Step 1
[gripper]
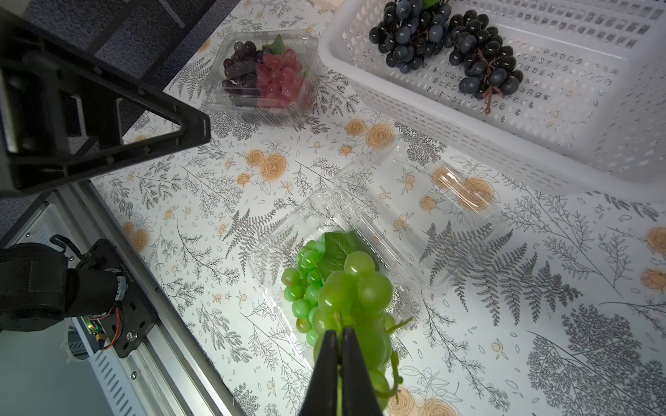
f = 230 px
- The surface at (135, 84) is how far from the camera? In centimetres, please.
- around 11.4 centimeters
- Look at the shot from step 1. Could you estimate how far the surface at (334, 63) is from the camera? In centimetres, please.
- around 26.6 centimeters
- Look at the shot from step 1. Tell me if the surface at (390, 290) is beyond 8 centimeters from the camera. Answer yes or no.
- yes
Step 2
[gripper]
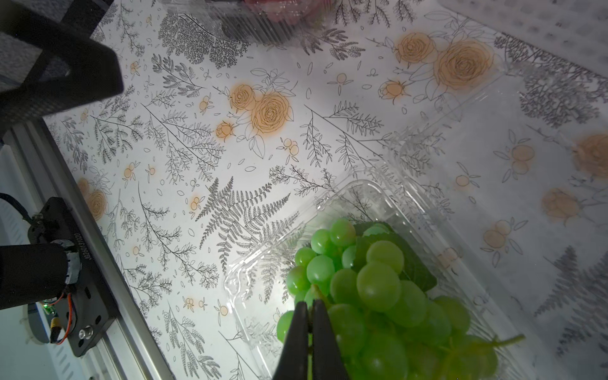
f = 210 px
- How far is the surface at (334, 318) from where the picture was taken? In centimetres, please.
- around 9.5 centimeters
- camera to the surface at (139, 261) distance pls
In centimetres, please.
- around 24.5 centimeters
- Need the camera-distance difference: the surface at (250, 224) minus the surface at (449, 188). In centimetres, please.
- around 4.5 centimeters
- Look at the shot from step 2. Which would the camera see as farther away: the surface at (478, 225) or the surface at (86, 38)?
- the surface at (478, 225)
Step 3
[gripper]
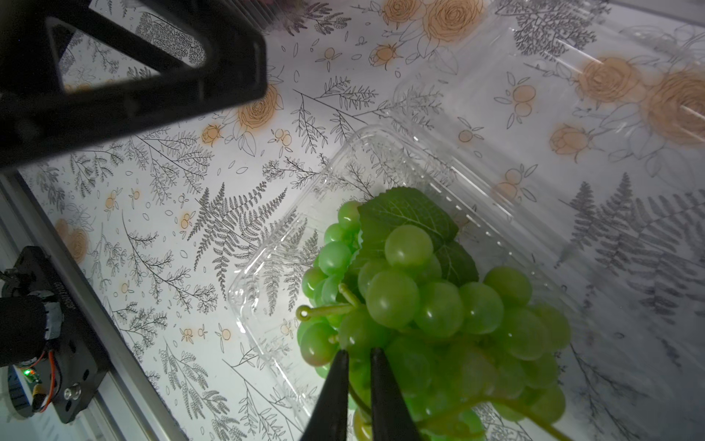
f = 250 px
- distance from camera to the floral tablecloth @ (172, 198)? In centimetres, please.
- around 24.3 centimeters
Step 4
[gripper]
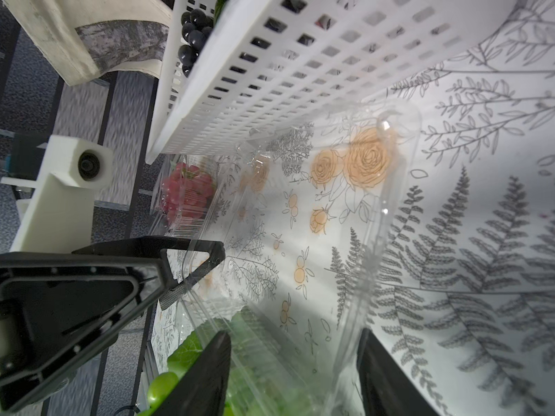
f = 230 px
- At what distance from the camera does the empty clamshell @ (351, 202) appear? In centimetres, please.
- around 15.5 centimeters
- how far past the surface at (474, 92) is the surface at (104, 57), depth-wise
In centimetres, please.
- around 30.3 centimeters
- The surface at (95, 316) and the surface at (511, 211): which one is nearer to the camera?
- the surface at (511, 211)
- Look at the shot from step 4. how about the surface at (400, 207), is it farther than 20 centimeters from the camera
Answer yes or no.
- no
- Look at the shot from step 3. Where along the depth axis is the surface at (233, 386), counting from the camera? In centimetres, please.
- around 19.6 centimeters
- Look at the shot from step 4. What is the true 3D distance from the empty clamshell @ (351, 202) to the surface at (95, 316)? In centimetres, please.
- around 15.1 centimeters
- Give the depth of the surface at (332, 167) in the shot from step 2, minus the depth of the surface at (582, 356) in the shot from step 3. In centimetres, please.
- 5.9 centimeters
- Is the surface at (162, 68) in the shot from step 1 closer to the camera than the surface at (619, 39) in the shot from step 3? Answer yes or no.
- no
